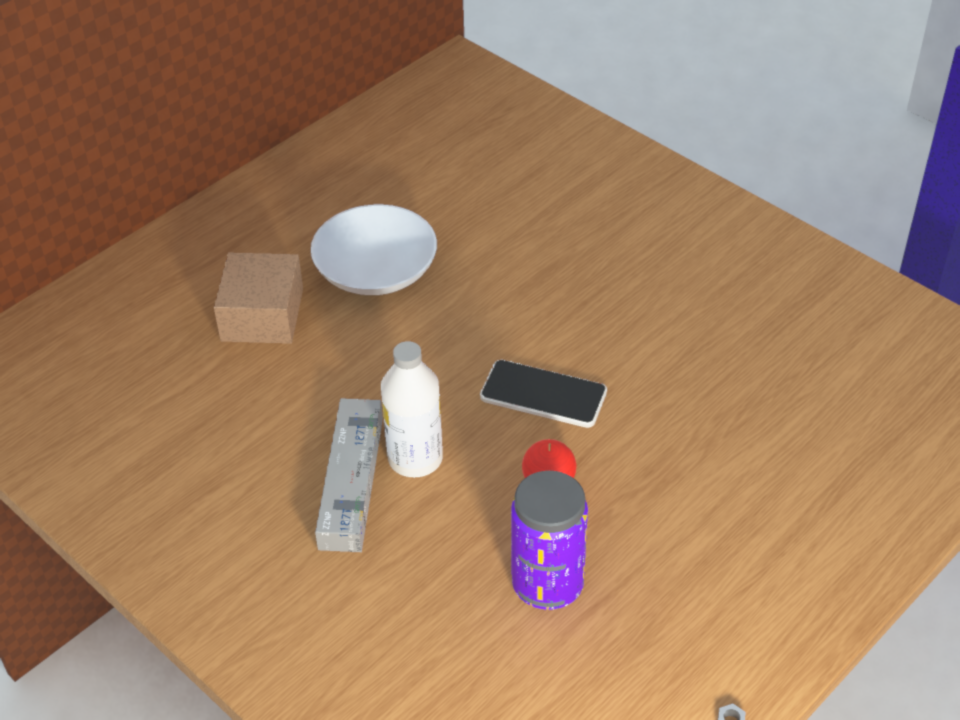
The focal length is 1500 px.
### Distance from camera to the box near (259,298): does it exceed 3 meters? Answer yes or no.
no

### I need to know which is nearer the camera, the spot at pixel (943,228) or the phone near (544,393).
It looks like the phone near (544,393) is nearer.

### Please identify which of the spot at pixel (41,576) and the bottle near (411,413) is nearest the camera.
Looks like the bottle near (411,413).

